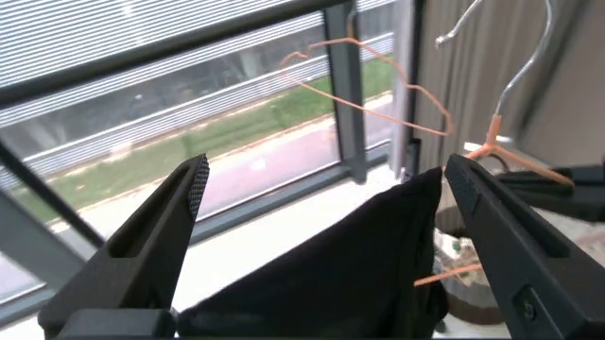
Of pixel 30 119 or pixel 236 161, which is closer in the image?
pixel 30 119

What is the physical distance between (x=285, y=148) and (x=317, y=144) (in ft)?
0.616

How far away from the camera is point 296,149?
1663mm

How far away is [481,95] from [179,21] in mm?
1463

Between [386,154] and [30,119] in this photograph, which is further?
[386,154]

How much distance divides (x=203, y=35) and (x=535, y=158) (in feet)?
5.864

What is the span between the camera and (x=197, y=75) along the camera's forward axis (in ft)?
4.142

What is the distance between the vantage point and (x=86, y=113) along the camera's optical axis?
3.883 feet

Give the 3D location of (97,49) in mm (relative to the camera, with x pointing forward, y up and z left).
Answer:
(1093, 435, 704)

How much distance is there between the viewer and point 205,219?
1.654 meters

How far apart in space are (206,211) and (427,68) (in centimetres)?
127.8

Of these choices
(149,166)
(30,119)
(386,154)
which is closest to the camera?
(30,119)

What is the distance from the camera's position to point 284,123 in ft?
5.069

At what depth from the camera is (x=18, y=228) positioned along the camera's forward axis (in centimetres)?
121.1

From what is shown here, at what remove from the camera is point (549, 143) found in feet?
5.335

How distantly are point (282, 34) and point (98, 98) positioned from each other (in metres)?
0.764

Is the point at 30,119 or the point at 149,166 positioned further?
the point at 149,166

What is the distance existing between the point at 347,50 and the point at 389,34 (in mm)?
245

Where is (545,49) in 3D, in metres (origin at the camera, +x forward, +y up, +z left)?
(1.590, 0.639, -1.290)

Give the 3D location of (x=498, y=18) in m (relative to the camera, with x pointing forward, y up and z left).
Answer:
(1.392, 0.701, -0.914)

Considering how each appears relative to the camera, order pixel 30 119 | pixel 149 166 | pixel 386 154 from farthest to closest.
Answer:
pixel 386 154, pixel 149 166, pixel 30 119

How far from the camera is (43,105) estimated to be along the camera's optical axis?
1118 mm

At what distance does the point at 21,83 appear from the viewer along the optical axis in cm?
103.7
